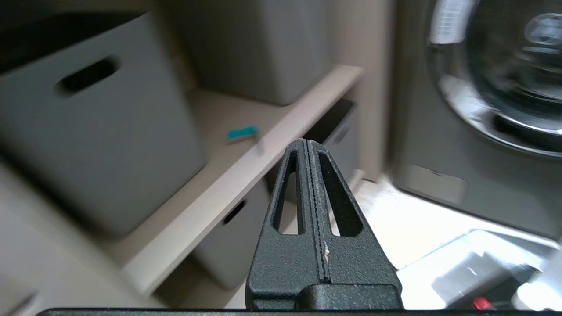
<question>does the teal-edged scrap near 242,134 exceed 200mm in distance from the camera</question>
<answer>Yes</answer>
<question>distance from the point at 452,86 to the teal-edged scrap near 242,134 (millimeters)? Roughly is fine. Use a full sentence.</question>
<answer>The point at 452,86 and the teal-edged scrap near 242,134 are 495mm apart.</answer>
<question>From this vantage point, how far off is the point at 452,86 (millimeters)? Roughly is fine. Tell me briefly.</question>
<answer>The depth of the point at 452,86 is 658mm.</answer>
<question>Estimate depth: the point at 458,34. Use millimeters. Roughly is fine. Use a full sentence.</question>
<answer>From the look of it, the point at 458,34 is 591mm from the camera.</answer>
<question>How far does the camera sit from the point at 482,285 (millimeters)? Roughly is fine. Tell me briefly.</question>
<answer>The depth of the point at 482,285 is 498mm.</answer>
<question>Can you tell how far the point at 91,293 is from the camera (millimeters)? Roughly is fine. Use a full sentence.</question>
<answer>The picture puts the point at 91,293 at a depth of 327mm.</answer>
